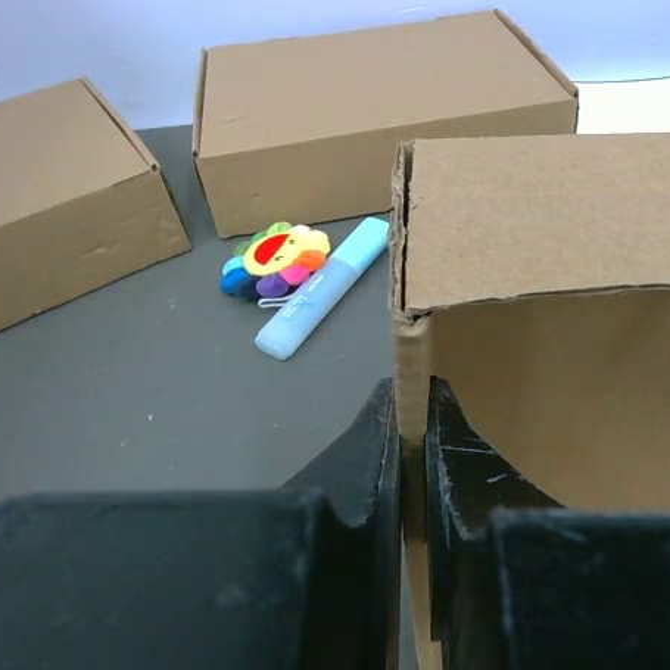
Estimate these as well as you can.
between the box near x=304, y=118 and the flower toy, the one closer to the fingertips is the flower toy.
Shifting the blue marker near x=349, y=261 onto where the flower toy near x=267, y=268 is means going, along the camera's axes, 5 cm to the left, 0 cm down and 0 cm back.
